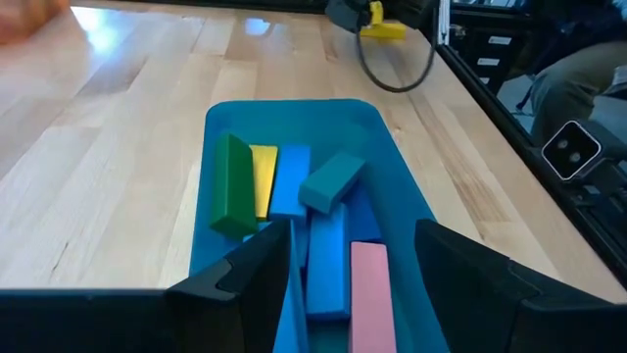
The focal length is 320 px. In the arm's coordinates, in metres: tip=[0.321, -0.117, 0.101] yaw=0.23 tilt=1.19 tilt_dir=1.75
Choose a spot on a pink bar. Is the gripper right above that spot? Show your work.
Pink bar: at (373, 338)
Going straight down, the gripper lands at: (315, 352)
Error right in the picture ≈ 0.029 m
Error up in the picture ≈ -0.001 m
Picture right, in the arm's axes = (cos(yaw), sin(yaw)) = (cos(0.23), sin(0.23)) = (0.974, 0.228)
Picture up, in the arm's axes = (-sin(yaw), cos(yaw)) = (-0.228, 0.974)
Move = error right × picture right + error up × picture up = 0.029 × (0.974, 0.228) + (-0.001) × (-0.228, 0.974) = (0.028, 0.006) m
New position = tip + move = (0.321, -0.117) + (0.028, 0.006) = (0.349, -0.111) m
Length of the move = √(0.028² + 0.006²) = 0.029 m
Lined up (within 0.02 m)? 0.029 ≥ 0.02, so no
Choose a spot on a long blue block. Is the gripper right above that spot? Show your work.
Long blue block: at (327, 298)
Going straight down, the gripper lands at: (315, 352)
Error right in the picture ≈ 0.004 m
Error up in the picture ≈ 0.018 m
Picture right, in the arm's axes = (cos(yaw), sin(yaw)) = (cos(0.23), sin(0.23)) = (0.974, 0.228)
Picture up, in the arm's axes = (-sin(yaw), cos(yaw)) = (-0.228, 0.974)
Move = error right × picture right + error up × picture up = 0.004 × (0.974, 0.228) + 0.018 × (-0.228, 0.974) = (0.000, 0.018) m
New position = tip + move = (0.321, -0.117) + (0.000, 0.018) = (0.321, -0.099) m
Length of the move = √(0.000² + 0.018²) = 0.018 m
Lined up (within 0.02 m)? 0.018 < 0.02, so yes
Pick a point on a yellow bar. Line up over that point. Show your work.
Yellow bar: at (265, 152)
Going straight down, the gripper lands at: (315, 352)
Error right in the picture ≈ -0.042 m
Error up in the picture ≈ 0.118 m
Picture right, in the arm's axes = (cos(yaw), sin(yaw)) = (cos(0.23), sin(0.23)) = (0.974, 0.228)
Picture up, in the arm's axes = (-sin(yaw), cos(yaw)) = (-0.228, 0.974)
Move = error right × picture right + error up × picture up = -0.042 × (0.974, 0.228) + 0.118 × (-0.228, 0.974) = (-0.068, 0.105) m
New position = tip + move = (0.321, -0.117) + (-0.068, 0.105) = (0.253, -0.012) m
Length of the move = √((-0.068)² + 0.105²) = 0.125 m
Lined up before the move (within 0.02 m)? 0.125 ≥ 0.02, so no
